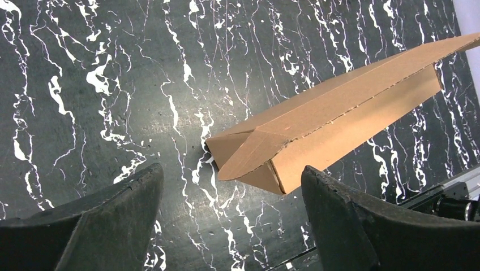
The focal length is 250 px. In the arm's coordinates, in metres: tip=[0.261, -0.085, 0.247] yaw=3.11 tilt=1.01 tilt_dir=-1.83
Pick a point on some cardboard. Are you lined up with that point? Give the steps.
Cardboard: pixel (304, 132)
Where the gripper would land if lowered vertically: (180, 163)
Error right in the image: about 0.054 m
Error up in the image: about 0.024 m
Image right, in the arm's axes = (cos(yaw), sin(yaw)) = (cos(3.11), sin(3.11)) = (-1.000, 0.032)
Image up, in the arm's axes = (-sin(yaw), cos(yaw)) = (-0.032, -1.000)
Move = error right * image right + error up * image up = 0.054 * (-1.000, 0.032) + 0.024 * (-0.032, -1.000) = (-0.055, -0.022) m
Goal = tip + move = (0.261, -0.085) + (-0.055, -0.022) = (0.206, -0.107) m
Length of the move = sqrt((-0.055)^2 + (-0.022)^2) = 0.059 m
Lined up (within 0.02 m)? 0.059 >= 0.02, so no
